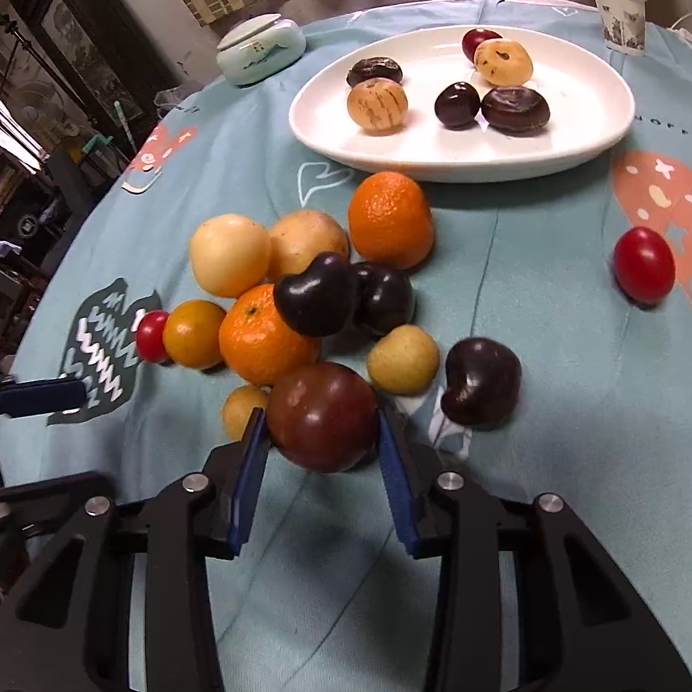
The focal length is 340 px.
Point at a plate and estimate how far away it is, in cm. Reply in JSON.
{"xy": [318, 112], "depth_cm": 23.1}
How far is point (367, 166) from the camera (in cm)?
16.0
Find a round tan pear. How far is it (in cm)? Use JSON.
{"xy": [401, 365], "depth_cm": 11.9}
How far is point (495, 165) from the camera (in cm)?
12.2
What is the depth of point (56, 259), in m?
2.282
